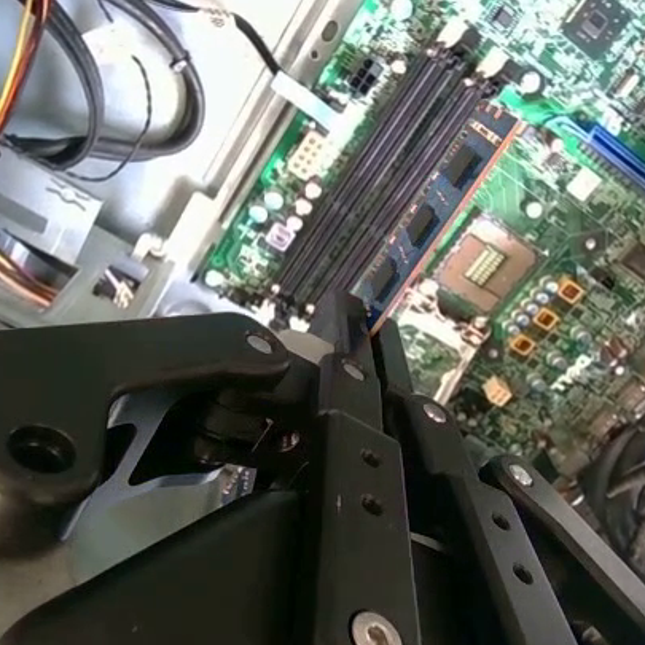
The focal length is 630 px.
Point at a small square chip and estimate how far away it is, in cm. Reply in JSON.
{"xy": [598, 19], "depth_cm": 26.6}
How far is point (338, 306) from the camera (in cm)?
14.9
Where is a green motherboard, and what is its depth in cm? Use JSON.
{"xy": [598, 261], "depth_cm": 32.1}
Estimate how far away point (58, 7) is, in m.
0.242
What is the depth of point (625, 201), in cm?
30.6
